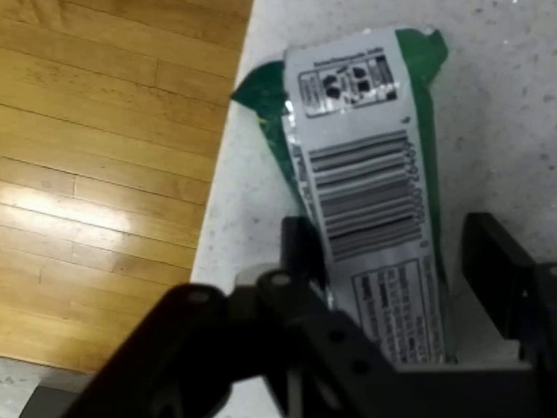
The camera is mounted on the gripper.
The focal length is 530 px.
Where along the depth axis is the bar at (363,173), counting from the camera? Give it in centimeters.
13.3
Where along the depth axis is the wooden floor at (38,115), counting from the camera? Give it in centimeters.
107.6
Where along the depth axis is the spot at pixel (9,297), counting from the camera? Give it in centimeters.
131.3
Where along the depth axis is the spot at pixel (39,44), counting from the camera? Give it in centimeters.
100.4
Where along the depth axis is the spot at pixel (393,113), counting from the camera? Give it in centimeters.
12.6
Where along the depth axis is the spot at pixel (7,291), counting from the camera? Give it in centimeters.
130.3
